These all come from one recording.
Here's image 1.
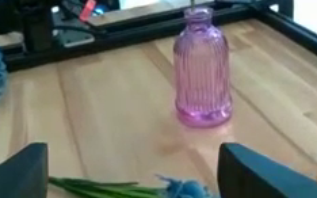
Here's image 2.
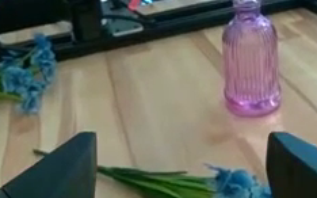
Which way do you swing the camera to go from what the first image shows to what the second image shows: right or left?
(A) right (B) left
B
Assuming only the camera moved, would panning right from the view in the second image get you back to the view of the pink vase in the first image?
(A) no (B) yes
B
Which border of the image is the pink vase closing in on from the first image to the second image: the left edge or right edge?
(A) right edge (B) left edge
A
